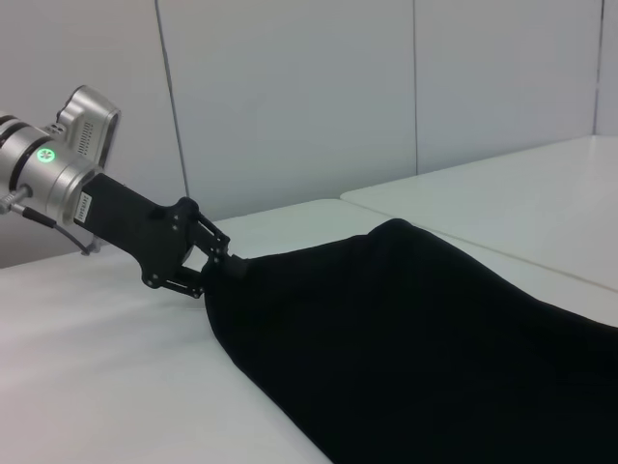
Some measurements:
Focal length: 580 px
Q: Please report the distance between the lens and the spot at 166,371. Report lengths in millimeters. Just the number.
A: 424
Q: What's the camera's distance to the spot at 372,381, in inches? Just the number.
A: 15.1
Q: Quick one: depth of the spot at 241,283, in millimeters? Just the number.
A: 532
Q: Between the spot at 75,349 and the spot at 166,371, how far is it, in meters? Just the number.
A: 0.094
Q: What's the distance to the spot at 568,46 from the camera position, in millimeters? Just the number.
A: 1051
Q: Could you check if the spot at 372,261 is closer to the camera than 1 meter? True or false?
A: True.
